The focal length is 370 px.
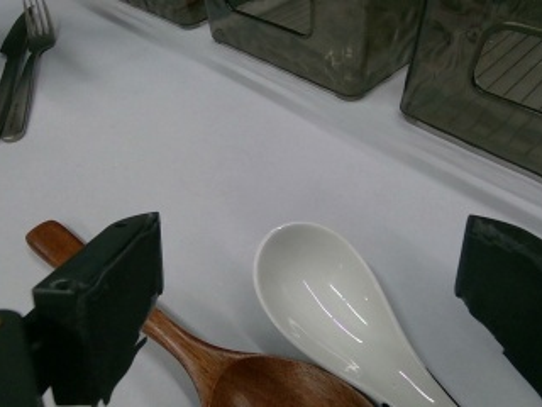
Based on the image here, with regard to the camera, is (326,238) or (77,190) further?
(77,190)

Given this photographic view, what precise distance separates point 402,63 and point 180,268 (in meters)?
0.195

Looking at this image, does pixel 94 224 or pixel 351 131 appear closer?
pixel 94 224

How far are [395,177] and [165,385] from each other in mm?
137

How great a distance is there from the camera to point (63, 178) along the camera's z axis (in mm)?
205

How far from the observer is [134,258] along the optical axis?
74mm

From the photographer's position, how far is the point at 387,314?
12.9cm

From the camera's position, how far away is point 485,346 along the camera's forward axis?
4.97 inches

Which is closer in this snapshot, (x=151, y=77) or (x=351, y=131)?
(x=351, y=131)

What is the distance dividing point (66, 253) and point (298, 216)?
104 mm

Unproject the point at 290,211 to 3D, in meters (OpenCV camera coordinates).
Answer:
(0.009, 0.004, 0.175)

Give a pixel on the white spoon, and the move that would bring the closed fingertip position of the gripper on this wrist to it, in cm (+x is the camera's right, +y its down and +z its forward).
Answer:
(337, 306), offset (1.5, 3.1, 2.2)

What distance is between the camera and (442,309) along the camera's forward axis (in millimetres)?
136

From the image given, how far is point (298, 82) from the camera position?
24.8 cm

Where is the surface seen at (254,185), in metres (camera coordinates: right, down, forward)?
(-0.008, -0.009, 0.187)

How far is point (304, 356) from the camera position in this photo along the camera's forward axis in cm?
12.9

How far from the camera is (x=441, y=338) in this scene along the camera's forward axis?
129 millimetres

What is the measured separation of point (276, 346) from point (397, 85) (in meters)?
0.181
